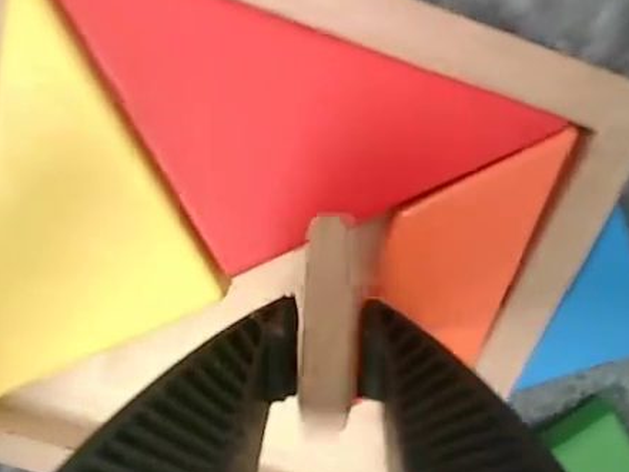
Where along the depth axis is the yellow triangle near x=56, y=201, counting from the camera?
A. 61 mm
B. 124 mm
Answer: B
Is the red triangle near x=281, y=101 less than 66 mm from the camera?
A. Yes
B. No
Answer: B
What's the straight distance from the yellow triangle near x=56, y=201 over to pixel x=114, y=214?
Answer: 11 mm.
Tell me how far it is between the red triangle near x=281, y=101 and the orange triangle near x=462, y=245.
A. 20 mm
B. 9 mm
C. 43 mm
Answer: C
Is it more than 90 mm from the camera to the orange triangle near x=462, y=245?
A. Yes
B. No
Answer: A
Depth comparison between pixel x=99, y=59 and pixel x=19, y=328: which is farther?
A. pixel x=19, y=328
B. pixel x=99, y=59
Answer: A
What distance separates pixel x=445, y=442 from pixel x=365, y=355?
Answer: 25 mm.
